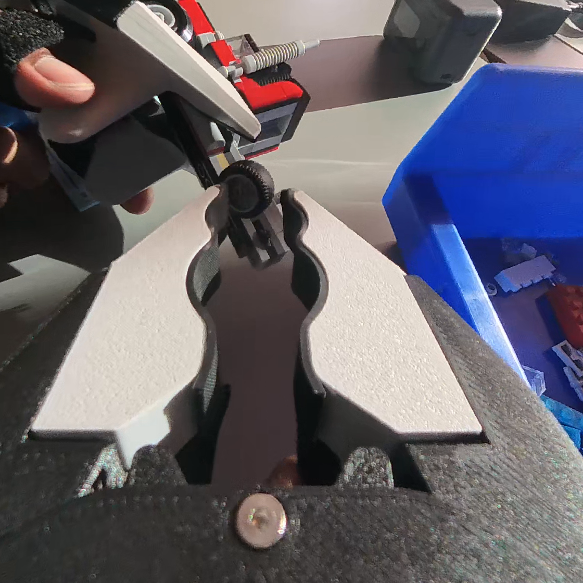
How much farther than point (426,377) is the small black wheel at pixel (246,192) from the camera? 7.4 centimetres, approximately.
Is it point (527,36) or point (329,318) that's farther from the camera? Point (527,36) is the farther one.
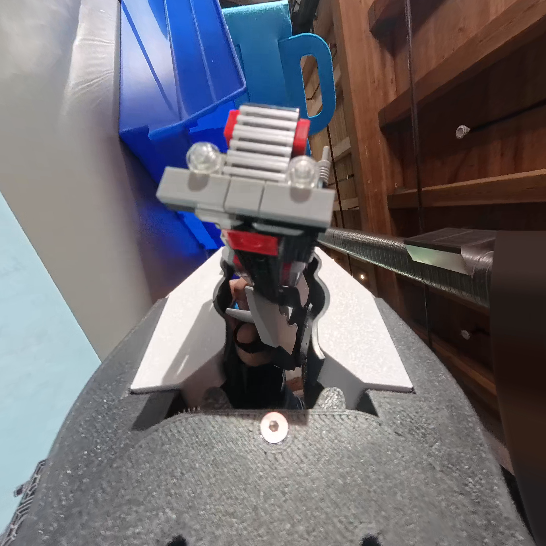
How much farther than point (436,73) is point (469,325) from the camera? 71.3 centimetres, approximately.
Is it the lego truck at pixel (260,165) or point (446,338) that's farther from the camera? Point (446,338) is the farther one.
